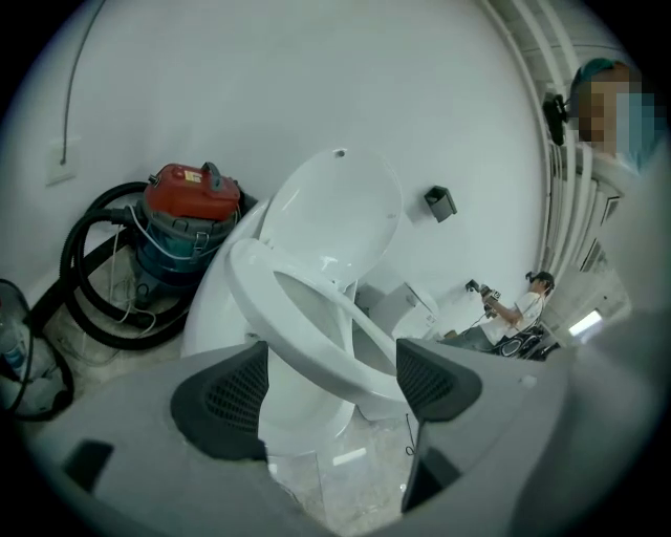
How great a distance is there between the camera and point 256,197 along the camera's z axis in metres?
0.677

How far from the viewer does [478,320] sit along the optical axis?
2029mm

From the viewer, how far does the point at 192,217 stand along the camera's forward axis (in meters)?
0.342

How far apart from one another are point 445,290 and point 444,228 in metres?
0.687

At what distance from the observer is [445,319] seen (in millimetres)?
1654

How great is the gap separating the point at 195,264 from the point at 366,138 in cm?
85.3

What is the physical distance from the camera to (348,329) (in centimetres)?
43.1

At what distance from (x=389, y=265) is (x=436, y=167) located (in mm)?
668

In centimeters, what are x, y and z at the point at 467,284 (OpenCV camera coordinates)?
(135.3, 20.5, 135.6)

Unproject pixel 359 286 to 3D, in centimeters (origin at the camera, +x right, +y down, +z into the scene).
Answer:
(16.1, 15.2, 108.6)

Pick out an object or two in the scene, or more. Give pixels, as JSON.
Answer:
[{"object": "seat", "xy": [314, 315]}]

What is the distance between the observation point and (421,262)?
1071 millimetres

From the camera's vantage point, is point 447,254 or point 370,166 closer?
point 370,166

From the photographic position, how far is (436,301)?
1391mm

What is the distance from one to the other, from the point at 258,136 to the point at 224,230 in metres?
0.453

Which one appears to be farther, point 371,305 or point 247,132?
point 371,305

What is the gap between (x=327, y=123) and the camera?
0.551 m

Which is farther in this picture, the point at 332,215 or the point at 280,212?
the point at 332,215
